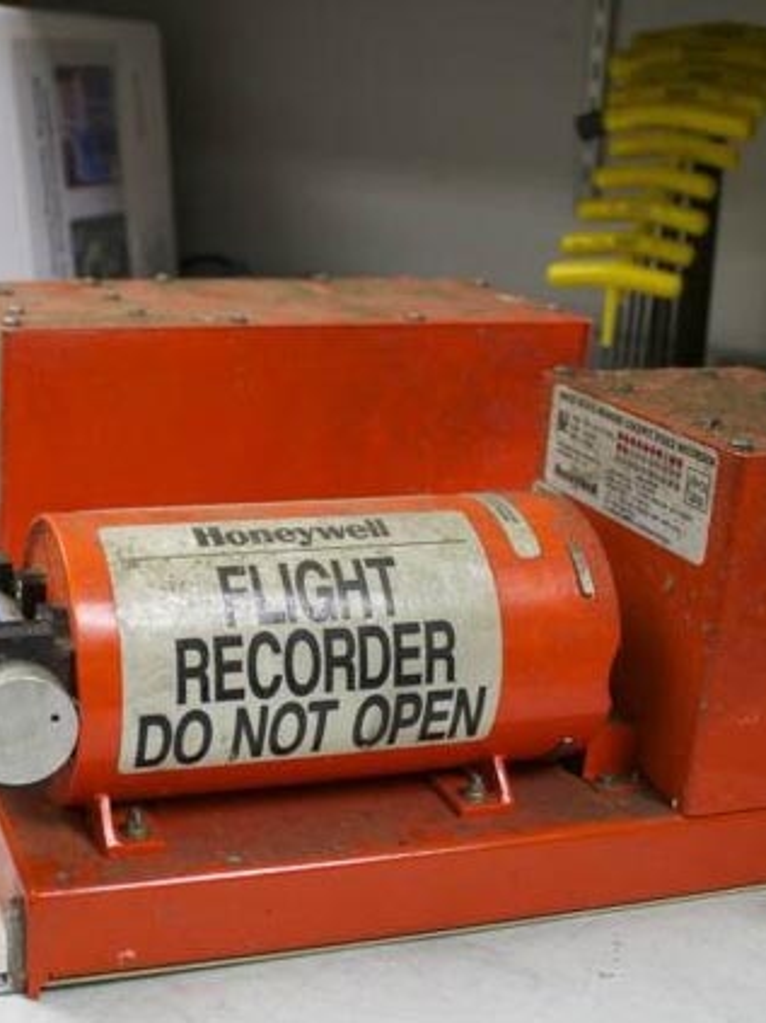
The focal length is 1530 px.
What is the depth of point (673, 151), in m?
1.12
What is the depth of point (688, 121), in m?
1.09
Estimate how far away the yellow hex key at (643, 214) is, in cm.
114.4
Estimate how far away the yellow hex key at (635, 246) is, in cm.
114.8
